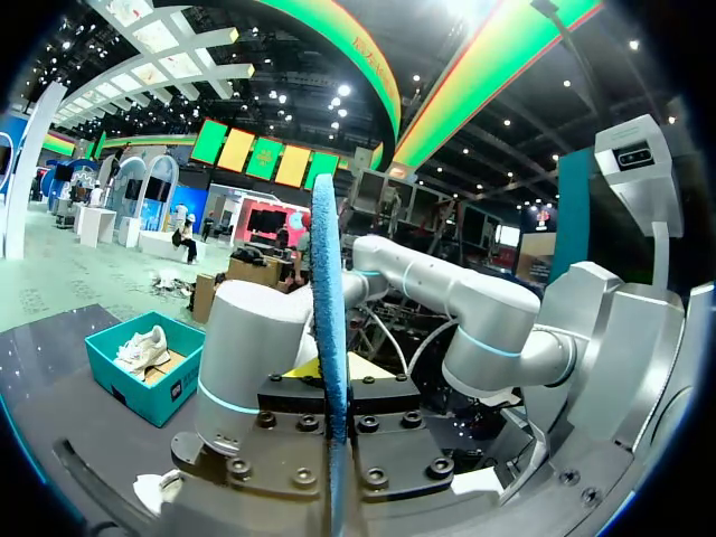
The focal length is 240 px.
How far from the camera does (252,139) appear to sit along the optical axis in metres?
6.12

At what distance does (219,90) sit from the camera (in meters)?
4.07

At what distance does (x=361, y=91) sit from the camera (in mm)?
3735

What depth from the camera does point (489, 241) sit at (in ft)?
7.73

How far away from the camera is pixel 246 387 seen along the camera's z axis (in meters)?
0.18

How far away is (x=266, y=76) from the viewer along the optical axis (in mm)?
4266

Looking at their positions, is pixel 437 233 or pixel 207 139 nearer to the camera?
pixel 437 233

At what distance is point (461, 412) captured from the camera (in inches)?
73.25

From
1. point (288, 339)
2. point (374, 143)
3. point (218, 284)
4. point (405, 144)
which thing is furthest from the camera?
point (374, 143)

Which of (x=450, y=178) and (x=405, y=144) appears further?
(x=450, y=178)

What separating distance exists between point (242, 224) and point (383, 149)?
4.48 meters

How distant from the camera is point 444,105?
3493mm

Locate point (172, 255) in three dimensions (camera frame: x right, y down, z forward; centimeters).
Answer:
(-386.5, -26.5, 412.6)

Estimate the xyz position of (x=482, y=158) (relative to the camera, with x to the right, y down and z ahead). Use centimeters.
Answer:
(379.0, -312.2, 546.6)

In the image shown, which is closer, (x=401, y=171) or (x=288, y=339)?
(x=288, y=339)

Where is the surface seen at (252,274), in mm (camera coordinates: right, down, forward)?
(-1283, 91, 2941)

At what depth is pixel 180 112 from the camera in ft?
16.87

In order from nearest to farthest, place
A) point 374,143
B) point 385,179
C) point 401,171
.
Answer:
point 385,179 → point 401,171 → point 374,143

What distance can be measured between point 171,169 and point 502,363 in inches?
272.22

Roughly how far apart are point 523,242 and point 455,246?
588.2 centimetres

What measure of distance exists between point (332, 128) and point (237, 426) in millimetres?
7408

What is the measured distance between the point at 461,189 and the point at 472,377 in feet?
25.15

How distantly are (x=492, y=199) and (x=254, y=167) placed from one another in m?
7.51
